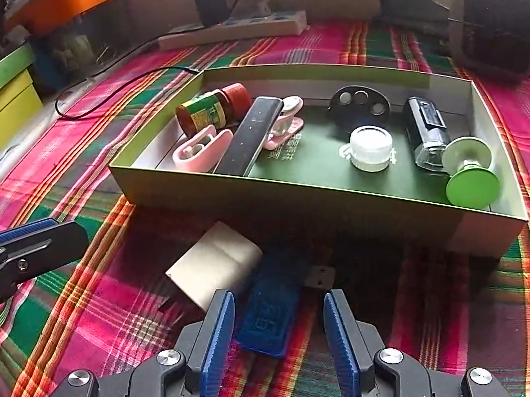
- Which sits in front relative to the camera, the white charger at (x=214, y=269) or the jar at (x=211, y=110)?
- The white charger.
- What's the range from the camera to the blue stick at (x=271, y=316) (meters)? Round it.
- 0.13 meters.
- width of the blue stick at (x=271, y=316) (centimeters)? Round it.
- 2 centimeters.
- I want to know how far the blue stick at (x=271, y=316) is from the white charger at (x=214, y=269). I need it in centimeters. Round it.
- 3 centimeters.
